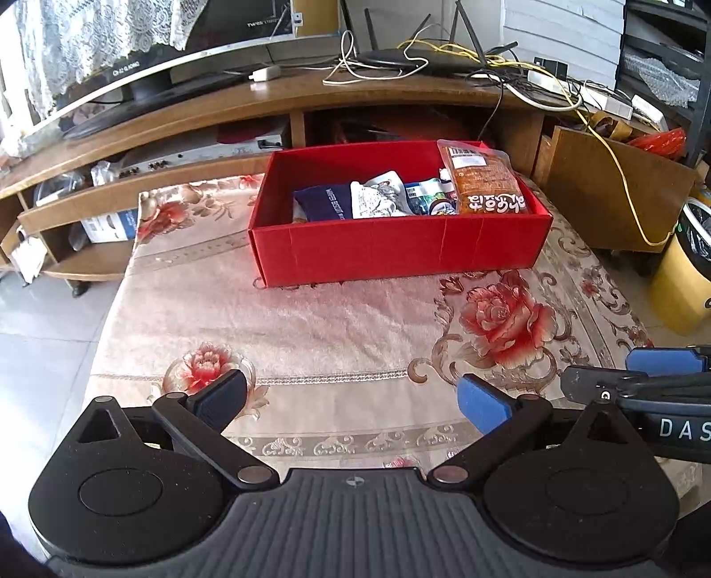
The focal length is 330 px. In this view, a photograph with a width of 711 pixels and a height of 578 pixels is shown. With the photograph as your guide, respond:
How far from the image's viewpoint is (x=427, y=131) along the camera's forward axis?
503 mm

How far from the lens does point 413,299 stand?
0.301 meters

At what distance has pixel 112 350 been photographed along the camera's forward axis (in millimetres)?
261

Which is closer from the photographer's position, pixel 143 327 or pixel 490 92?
pixel 143 327

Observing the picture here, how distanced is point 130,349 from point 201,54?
0.571m

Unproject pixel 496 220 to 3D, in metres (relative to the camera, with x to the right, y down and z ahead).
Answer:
(0.126, -0.071, 0.273)

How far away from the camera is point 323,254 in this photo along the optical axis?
0.289 meters

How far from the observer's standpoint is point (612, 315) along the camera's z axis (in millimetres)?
275

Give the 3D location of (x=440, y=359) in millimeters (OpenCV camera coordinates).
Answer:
(69, 47, 259)

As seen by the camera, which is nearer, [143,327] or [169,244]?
[143,327]

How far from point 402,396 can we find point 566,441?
0.586 ft

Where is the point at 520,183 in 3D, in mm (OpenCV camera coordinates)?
(182, -129, 318)

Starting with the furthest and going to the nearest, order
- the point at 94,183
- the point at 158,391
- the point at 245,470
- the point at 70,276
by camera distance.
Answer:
the point at 70,276 > the point at 94,183 > the point at 158,391 > the point at 245,470

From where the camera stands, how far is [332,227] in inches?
10.61

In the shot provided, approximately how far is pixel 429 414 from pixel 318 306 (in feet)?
0.446

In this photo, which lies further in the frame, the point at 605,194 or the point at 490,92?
the point at 605,194

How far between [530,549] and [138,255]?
17.85 inches

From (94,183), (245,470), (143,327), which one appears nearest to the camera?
(245,470)

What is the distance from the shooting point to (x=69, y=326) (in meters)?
0.628

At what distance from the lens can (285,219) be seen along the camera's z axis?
379mm

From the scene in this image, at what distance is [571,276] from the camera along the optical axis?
31.3 centimetres

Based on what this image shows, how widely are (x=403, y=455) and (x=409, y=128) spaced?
0.492 metres

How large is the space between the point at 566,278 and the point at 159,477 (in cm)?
38.1
